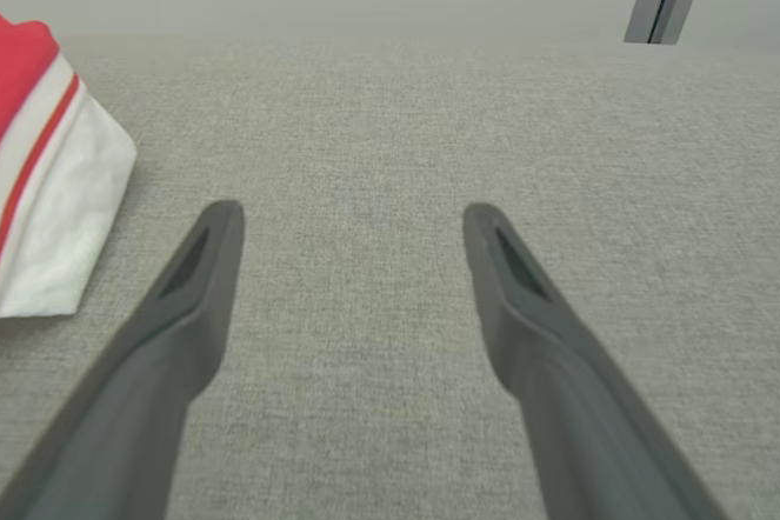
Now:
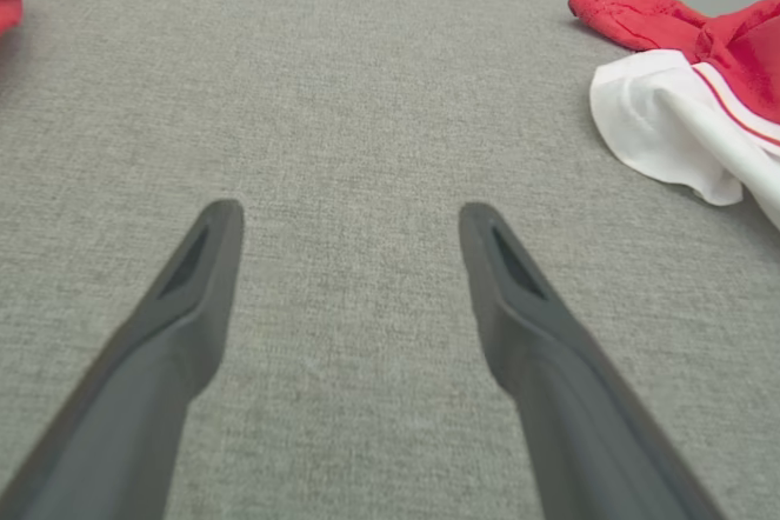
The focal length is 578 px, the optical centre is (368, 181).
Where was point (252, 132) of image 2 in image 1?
[313, 261]
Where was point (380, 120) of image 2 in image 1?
[441, 234]
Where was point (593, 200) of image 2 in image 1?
[678, 311]
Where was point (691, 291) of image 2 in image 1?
out of view
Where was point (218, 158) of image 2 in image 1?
[281, 296]
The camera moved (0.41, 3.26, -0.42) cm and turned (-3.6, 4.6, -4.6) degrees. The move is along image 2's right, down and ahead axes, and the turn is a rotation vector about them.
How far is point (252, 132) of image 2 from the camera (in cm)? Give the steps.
In image 1: (313, 261)
Lens distortion: small
Without the rotation = (313, 261) rotated by (3.6, -4.6, 4.6) degrees = (261, 218)
Disparity in y = 218 - 132 = 86 px
Pixels from centre = 218 - 181 = 37 px
Depth = (focal length * move down - pixels from centre * move ahead) / disparity = (578 * 3.26 - 37 * (-0.42)) / 86 = (1884.28 - (-15.54)) / 86 = 1899.82 / 86 = 22.1 cm
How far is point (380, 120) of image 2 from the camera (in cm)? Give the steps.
In image 1: (441, 234)
Lens distortion: small
Without the rotation = (441, 234) rotated by (3.6, -4.6, 4.6) degrees = (391, 201)
Disparity in y = 201 - 120 = 81 px
Pixels from centre = 201 - 181 = 20 px
Depth = (focal length * move down - pixels from centre * move ahead) / disparity = (578 * 3.26 - 20 * (-0.42)) / 81 = (1884.28 - (-8.4)) / 81 = 1892.68 / 81 = 23.4 cm
